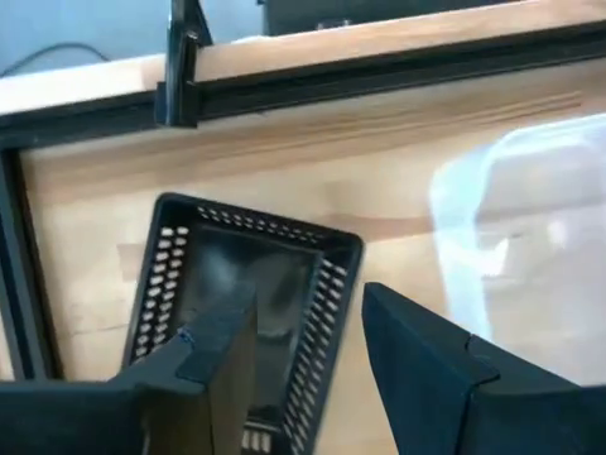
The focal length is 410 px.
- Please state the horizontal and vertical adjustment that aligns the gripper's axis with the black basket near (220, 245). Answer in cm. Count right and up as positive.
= -5.0, -4.5
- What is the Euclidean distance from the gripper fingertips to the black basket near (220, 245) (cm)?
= 16.8
